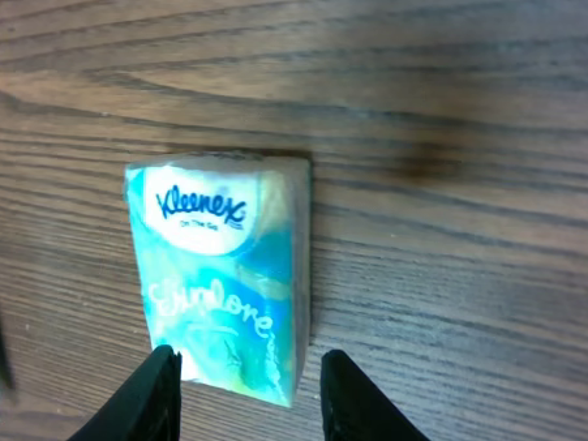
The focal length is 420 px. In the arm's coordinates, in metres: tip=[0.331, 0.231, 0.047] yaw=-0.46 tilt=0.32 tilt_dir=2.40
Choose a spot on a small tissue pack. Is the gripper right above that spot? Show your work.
Small tissue pack: at (218, 204)
Where the gripper would land: (293, 303)
Error right in the image: about -0.022 m
Error up in the image: about 0.028 m
Image right, in the arm's axes = (cos(yaw), sin(yaw)) = (cos(-0.46), sin(-0.46)) = (0.896, -0.444)
Image up, in the arm's axes = (-sin(yaw), cos(yaw)) = (0.444, 0.896)
Move = error right * image right + error up * image up = -0.022 * (0.896, -0.444) + 0.028 * (0.444, 0.896) = (-0.007, 0.035) m
New position = tip + move = (0.331, 0.231) + (-0.007, 0.035) = (0.324, 0.266) m
Length of the move = sqrt((-0.007)^2 + 0.035^2) = 0.036 m
Lined up (within 0.02 m)? 0.036 >= 0.02, so no
